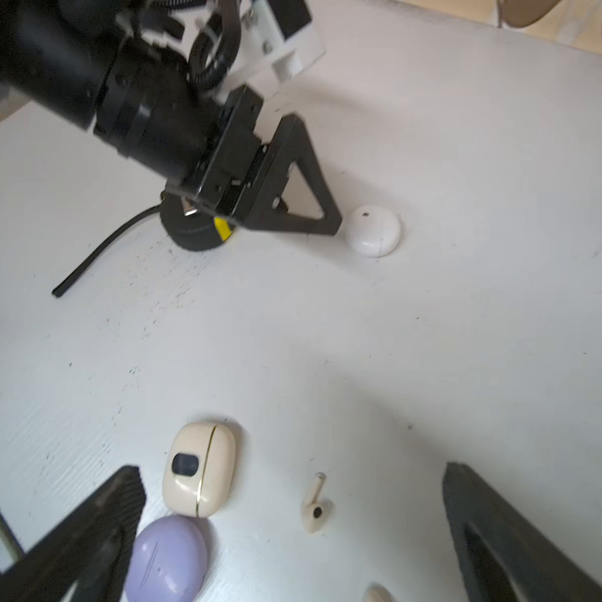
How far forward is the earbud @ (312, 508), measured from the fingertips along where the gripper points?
The earbud @ (312, 508) is 7.1 centimetres ahead.
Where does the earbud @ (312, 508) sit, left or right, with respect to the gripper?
Should be right.
